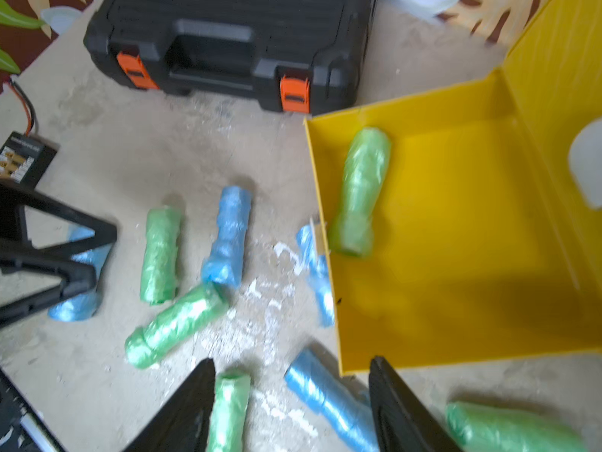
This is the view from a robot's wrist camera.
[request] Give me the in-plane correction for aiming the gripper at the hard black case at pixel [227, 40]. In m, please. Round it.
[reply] left 0.08 metres, up 0.14 metres
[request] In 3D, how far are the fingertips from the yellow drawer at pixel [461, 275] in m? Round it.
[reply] approximately 0.20 metres
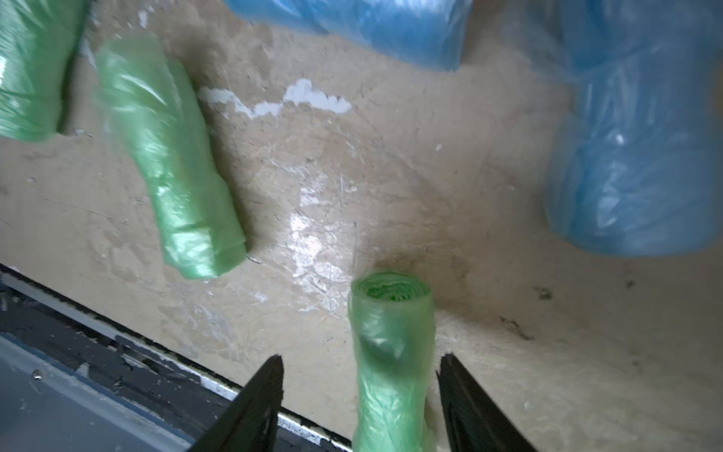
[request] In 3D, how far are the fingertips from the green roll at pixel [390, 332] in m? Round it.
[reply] approximately 0.02 metres
